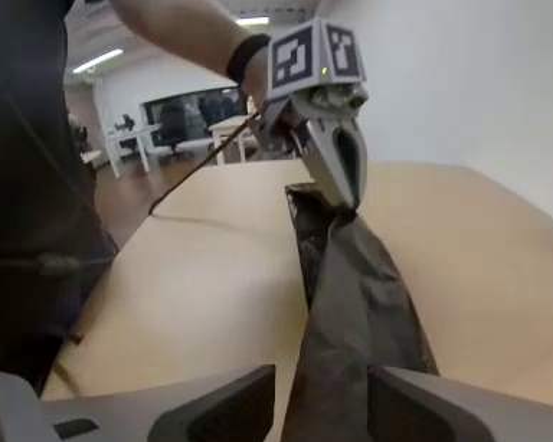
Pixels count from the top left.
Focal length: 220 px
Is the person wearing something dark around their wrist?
Yes, a black band.

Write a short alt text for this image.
A marker-covered gripper pinches a dark, crinkled bag-like item above a light wooden table.

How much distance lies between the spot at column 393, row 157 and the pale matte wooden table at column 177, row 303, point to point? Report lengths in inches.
59 in

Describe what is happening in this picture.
A person is using a hand-held gripper with black-and-white square markers to hold a dark, crinkled bag or sheet over a pale wooden table, with another gripper's fingers in the foreground.

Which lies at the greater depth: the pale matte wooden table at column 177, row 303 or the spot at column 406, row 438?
the pale matte wooden table at column 177, row 303

